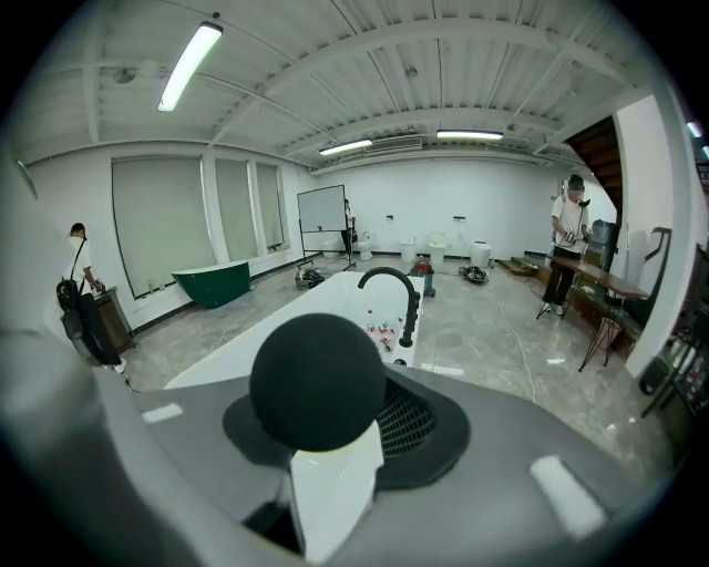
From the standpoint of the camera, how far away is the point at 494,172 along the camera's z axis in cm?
294.5

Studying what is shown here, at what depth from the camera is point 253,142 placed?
2654 mm

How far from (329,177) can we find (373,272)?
5.423 meters

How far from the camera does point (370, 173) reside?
14.179 feet

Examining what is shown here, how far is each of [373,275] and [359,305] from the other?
2.972 feet

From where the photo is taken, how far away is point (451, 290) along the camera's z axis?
239.8cm

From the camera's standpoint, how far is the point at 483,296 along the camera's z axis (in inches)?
83.93

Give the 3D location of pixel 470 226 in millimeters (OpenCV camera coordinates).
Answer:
(3067, -1374, 3711)

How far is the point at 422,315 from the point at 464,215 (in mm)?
3429

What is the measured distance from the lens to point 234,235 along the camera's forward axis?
10.231 ft

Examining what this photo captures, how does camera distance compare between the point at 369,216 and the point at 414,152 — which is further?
the point at 369,216

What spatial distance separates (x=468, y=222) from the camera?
3.698m

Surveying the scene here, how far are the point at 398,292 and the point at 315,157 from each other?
480.6 centimetres

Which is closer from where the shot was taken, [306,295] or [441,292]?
[306,295]

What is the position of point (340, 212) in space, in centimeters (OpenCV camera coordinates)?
(-23.2, -143.0, 340.5)

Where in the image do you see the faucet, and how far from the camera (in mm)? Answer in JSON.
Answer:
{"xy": [411, 307], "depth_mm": 573}

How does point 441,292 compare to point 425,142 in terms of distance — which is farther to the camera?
point 425,142

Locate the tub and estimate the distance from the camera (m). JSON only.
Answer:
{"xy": [291, 307], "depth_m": 1.013}

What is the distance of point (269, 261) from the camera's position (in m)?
3.981
